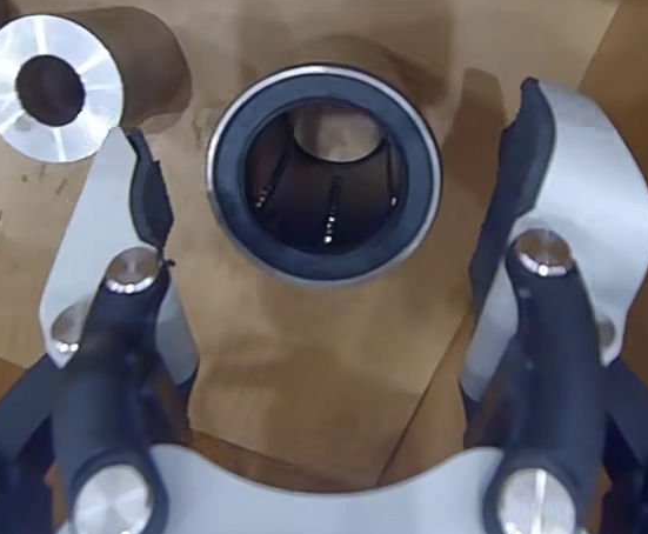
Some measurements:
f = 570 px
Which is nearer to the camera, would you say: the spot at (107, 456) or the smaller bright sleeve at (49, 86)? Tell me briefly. The nearer one is the spot at (107, 456).
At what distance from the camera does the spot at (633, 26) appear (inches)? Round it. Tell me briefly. About 6 inches.
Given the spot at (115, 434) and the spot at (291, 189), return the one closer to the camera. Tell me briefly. Going with the spot at (115, 434).
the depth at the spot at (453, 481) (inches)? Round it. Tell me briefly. Around 3 inches.
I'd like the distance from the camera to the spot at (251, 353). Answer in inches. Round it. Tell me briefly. The spot at (251, 353) sits about 9 inches away.
